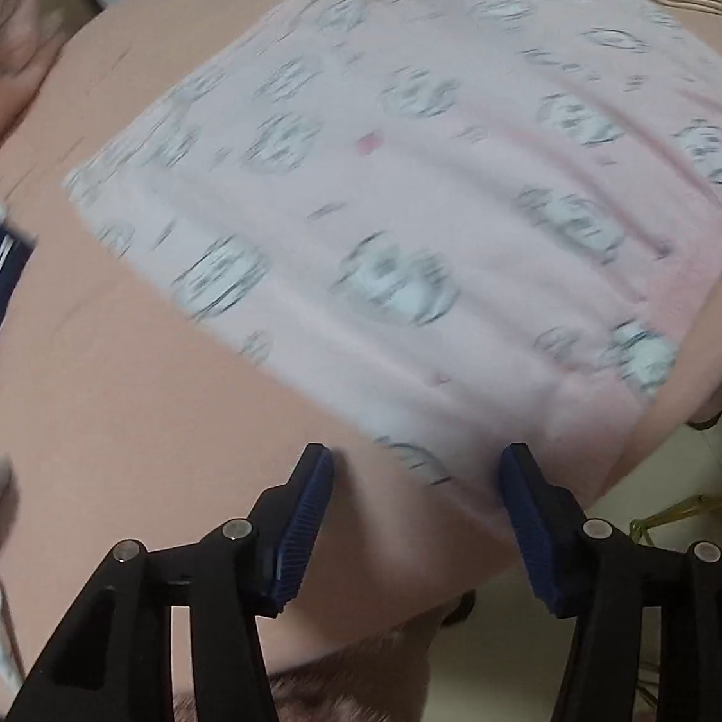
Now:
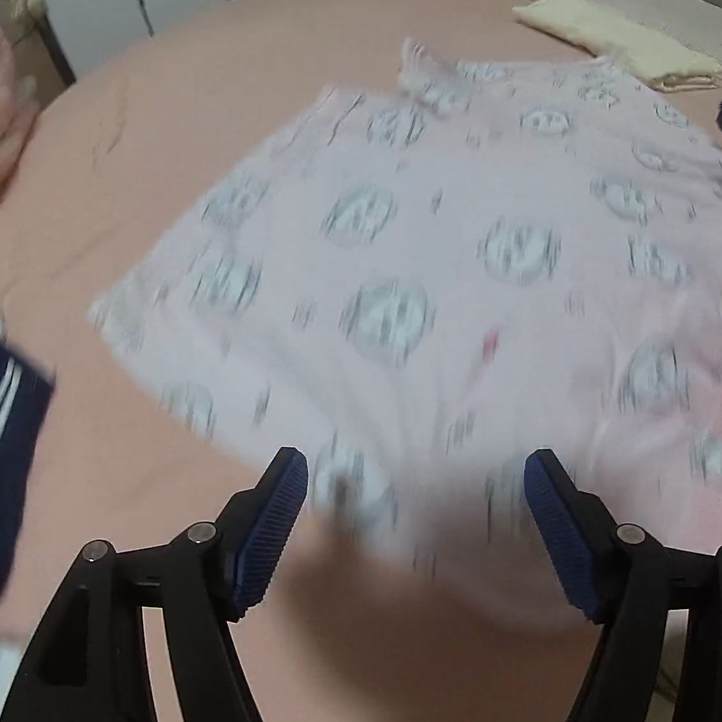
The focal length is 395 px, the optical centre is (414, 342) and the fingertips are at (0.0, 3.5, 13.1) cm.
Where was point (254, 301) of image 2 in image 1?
[186, 155]
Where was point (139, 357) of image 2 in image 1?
[94, 206]
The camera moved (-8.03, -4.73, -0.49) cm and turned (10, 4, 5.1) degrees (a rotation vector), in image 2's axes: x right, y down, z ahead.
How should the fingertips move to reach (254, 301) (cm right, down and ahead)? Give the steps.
Same point in image 1: (186, 155)
Lens distortion: too large to triangulate
Depth ≈ 21.7 cm
Right of the camera ≈ -9.4 cm
Down from the camera ≈ -2.4 cm
From the fingertips = (right, down, depth) − fingertips = (-9.4, -2.4, 21.7) − (0.0, 3.5, 13.1) = (-9.4, -5.9, 8.6) cm
Is that point where the fingertips would close? no
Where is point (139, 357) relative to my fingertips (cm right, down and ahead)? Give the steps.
Same point in image 1: (94, 206)
Lens distortion: too large to triangulate
Depth ≈ 20.5 cm
Right of the camera ≈ -17.3 cm
Down from the camera ≈ 0.9 cm
From the fingertips = (right, down, depth) − fingertips = (-17.3, 0.9, 20.5) − (0.0, 3.5, 13.1) = (-17.3, -2.6, 7.4) cm
Is that point where the fingertips would close? no
